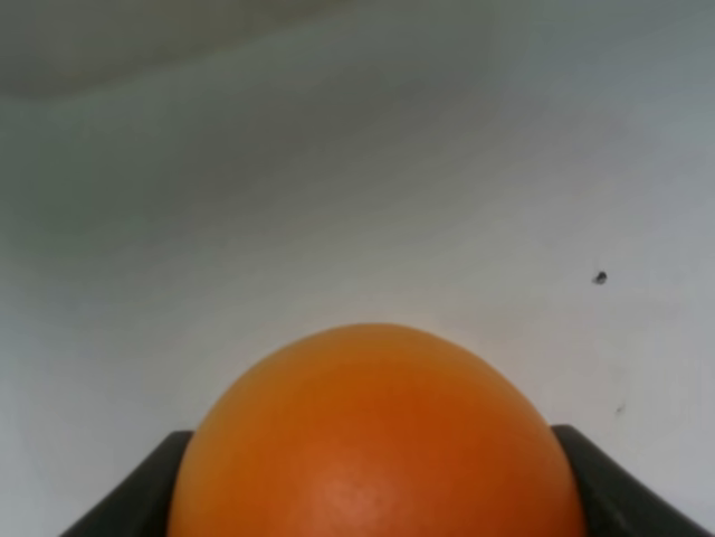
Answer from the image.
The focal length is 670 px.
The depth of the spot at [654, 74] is 12.3 centimeters.
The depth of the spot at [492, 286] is 12.8 centimeters.
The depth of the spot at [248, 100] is 11.9 centimeters.
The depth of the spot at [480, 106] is 12.2 centimeters.
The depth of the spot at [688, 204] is 12.7 centimeters.
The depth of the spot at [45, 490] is 12.8 centimeters.
